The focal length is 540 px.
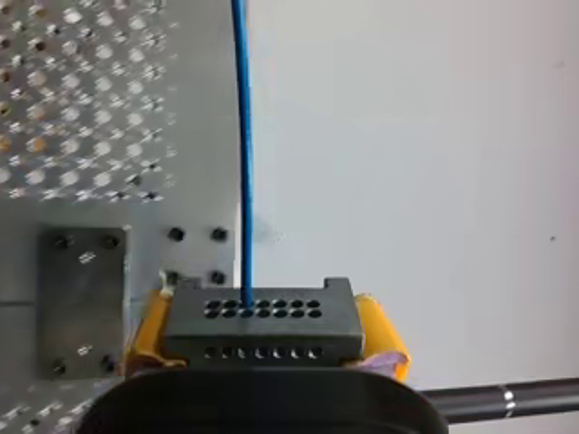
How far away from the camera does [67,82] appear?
337mm

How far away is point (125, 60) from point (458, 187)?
0.281 meters

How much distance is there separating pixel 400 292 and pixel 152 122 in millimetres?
239

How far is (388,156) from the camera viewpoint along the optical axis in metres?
0.438

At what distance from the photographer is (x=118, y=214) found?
1.151 ft

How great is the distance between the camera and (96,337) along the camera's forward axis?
34.5 cm

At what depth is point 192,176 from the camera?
36.5cm

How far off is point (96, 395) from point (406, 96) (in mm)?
318

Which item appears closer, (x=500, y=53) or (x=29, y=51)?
(x=29, y=51)

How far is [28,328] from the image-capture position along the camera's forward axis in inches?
13.25

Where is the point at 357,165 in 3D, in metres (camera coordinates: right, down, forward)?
(0.053, -0.040, 0.429)

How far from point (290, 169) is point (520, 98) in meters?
0.214

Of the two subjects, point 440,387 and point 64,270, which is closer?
point 64,270

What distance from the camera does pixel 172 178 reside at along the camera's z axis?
361 mm

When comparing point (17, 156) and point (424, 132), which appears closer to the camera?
point (17, 156)

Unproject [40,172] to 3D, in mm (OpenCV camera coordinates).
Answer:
(-156, -28, 335)

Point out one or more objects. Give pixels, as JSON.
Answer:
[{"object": "dark grey connector", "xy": [265, 320]}, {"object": "blue cable", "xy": [245, 136]}]

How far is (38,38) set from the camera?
331 millimetres
